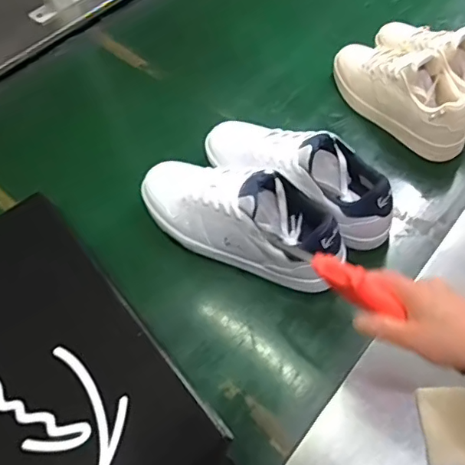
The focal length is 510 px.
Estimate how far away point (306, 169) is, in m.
0.645
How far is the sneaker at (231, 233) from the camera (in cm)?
64.2
